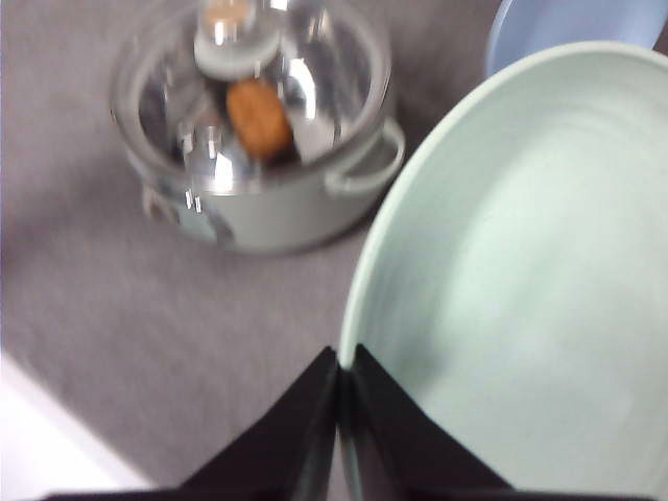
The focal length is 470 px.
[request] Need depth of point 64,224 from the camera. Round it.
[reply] 51 centimetres
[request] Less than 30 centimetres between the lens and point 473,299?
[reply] Yes
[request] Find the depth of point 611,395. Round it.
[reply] 18 centimetres
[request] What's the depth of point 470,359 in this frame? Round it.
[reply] 16 centimetres
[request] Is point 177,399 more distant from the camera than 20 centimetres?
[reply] Yes
